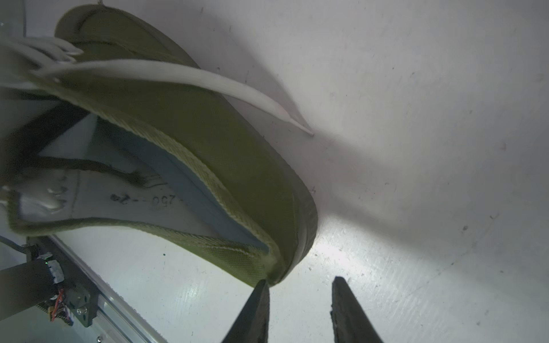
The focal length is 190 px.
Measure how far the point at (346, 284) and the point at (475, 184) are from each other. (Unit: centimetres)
roughly 8.9 cm
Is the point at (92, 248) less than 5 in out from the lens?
no
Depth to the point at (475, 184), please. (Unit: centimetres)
roughly 10.4 cm
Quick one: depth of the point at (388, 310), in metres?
roughly 0.126 m
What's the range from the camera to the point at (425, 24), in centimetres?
roughly 10.6 cm
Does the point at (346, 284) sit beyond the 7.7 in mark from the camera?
no
